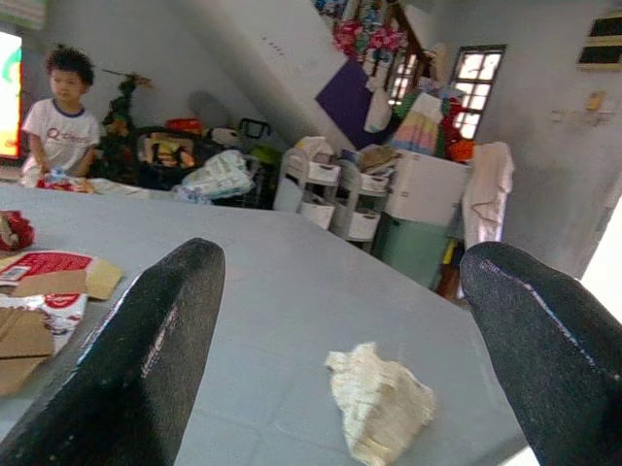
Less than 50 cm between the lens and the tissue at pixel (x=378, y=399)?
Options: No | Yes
Yes
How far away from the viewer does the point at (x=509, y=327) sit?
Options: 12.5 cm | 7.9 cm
7.9 cm
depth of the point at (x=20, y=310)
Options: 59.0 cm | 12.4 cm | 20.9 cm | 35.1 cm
35.1 cm
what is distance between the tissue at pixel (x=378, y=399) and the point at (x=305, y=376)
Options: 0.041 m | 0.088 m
0.088 m
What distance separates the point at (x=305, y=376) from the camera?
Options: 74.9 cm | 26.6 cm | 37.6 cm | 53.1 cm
37.6 cm
